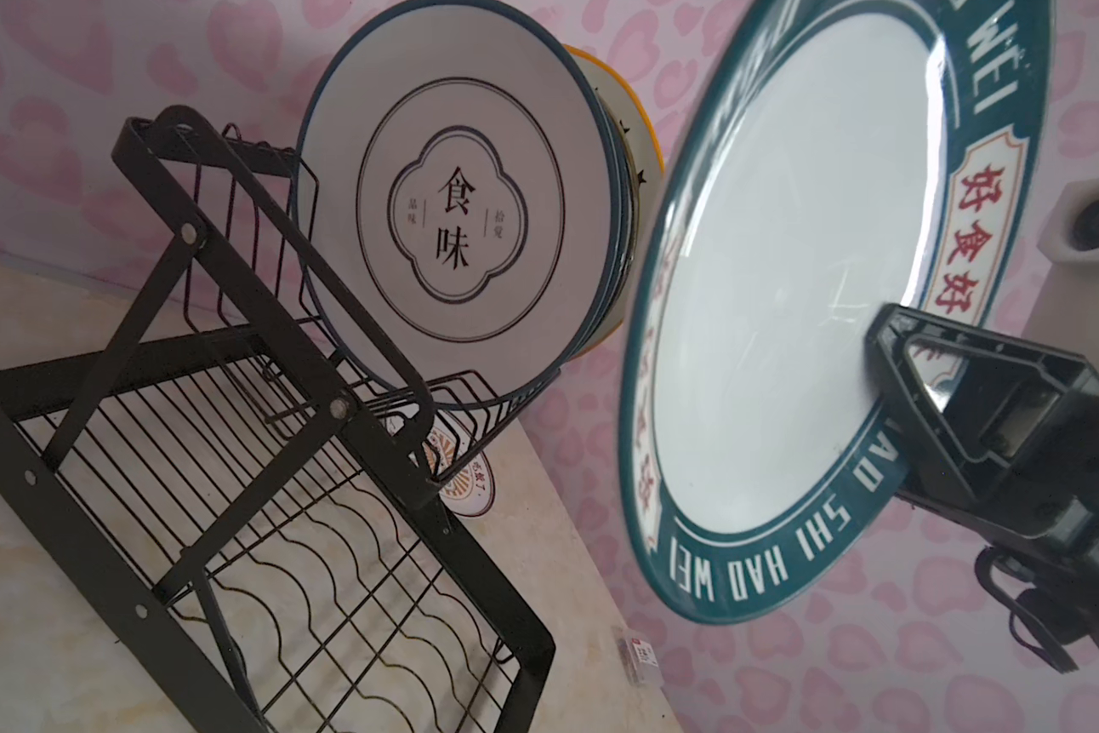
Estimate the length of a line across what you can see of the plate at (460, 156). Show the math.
Actual size ≈ 19.4 cm
Edge pixels: (349, 41), (592, 330)
Apparent size = √((592 - 349)² + (330 - 41)²) = 378 px
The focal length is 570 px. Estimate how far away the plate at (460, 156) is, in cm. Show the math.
Depth = focal length × actual size / apparent size = 570 × 19.4 / 378 = 29.3 cm
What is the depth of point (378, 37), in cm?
29.9
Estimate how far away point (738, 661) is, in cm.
81.4
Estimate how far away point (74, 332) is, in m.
0.467
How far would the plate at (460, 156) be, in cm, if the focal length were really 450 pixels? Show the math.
Depth = focal length × actual size / apparent size = 450 × 19.4 / 378 = 23.1 cm
